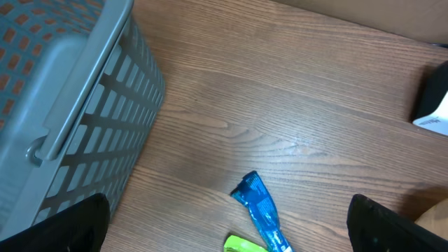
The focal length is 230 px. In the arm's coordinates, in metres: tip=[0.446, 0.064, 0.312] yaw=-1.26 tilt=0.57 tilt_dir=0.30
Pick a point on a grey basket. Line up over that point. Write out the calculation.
Grey basket: at (82, 85)
Where the gripper would land: (223, 166)
Error right in the image ≈ -0.090 m
Error up in the image ≈ 0.064 m
Image right, in the arm's axes = (cos(yaw), sin(yaw)) = (cos(-1.26), sin(-1.26)) = (0.306, -0.952)
Image up, in the arm's axes = (-sin(yaw), cos(yaw)) = (0.952, 0.306)
Move = error right · image right + error up · image up = -0.090 · (0.306, -0.952) + 0.064 · (0.952, 0.306) = (0.033, 0.105) m
Target = tip + move = (0.446, 0.064) + (0.033, 0.105) = (0.479, 0.169) m
Length of the move = √(0.033² + 0.105²) = 0.110 m
Lined up before moving (within 0.02 m)? 0.110 ≥ 0.02, so no
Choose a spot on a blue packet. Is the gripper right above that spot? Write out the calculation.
Blue packet: at (250, 194)
Where the gripper would land: (223, 166)
Error right in the image ≈ 0.046 m
Error up in the image ≈ -0.045 m
Image right, in the arm's axes = (cos(yaw), sin(yaw)) = (cos(-1.26), sin(-1.26)) = (0.306, -0.952)
Image up, in the arm's axes = (-sin(yaw), cos(yaw)) = (0.952, 0.306)
Move = error right · image right + error up · image up = 0.046 · (0.306, -0.952) + (-0.045) · (0.952, 0.306) = (-0.029, -0.058) m
Target = tip + move = (0.446, 0.064) + (-0.029, -0.058) = (0.417, 0.006) m
Length of the move = √((-0.029)² + (-0.058)²) = 0.065 m
Lined up (within 0.02 m)? 0.065 ≥ 0.02, so no
